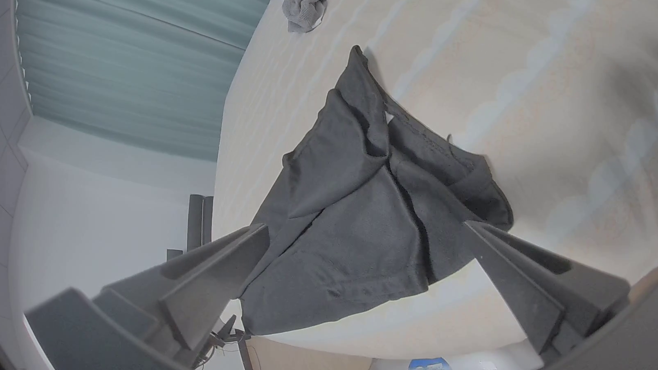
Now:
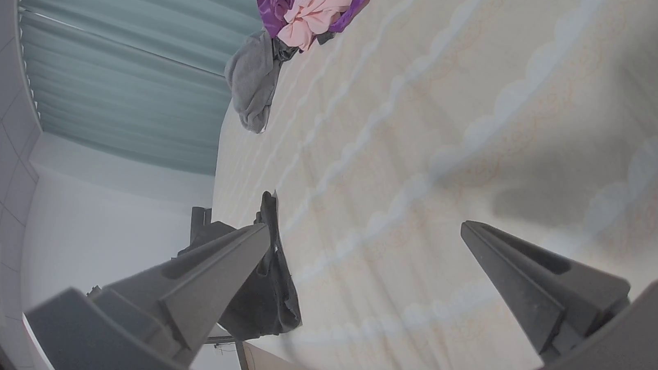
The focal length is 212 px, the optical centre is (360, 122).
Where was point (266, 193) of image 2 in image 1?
[354, 50]
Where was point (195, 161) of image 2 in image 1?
[196, 145]
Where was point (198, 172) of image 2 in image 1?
[198, 157]
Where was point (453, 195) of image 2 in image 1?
out of view
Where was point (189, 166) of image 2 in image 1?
[189, 150]
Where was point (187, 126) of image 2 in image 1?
[188, 104]
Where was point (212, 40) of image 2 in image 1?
[222, 5]
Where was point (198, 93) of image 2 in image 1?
[203, 65]
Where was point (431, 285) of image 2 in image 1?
out of view
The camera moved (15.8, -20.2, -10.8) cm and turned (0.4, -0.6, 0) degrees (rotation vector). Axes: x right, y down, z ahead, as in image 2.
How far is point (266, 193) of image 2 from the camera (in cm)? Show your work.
In image 1: (354, 50)
Lens distortion: too large to triangulate
Estimated depth ≈ 33.8 cm
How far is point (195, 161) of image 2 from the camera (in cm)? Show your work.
In image 1: (196, 145)
Lens distortion: too large to triangulate
Estimated depth ≈ 217.0 cm
